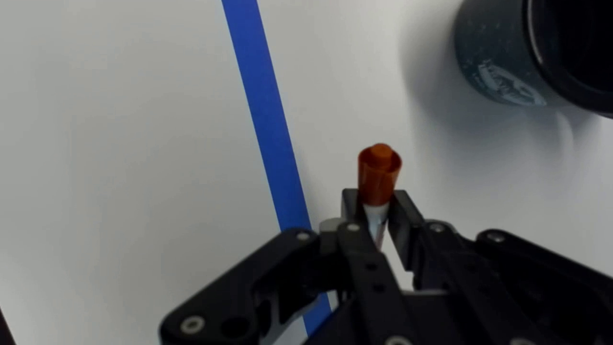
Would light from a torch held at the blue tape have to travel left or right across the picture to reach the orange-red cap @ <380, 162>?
right
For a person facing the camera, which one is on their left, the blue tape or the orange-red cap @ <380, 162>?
the orange-red cap
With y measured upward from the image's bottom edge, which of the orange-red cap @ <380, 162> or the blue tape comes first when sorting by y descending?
the blue tape
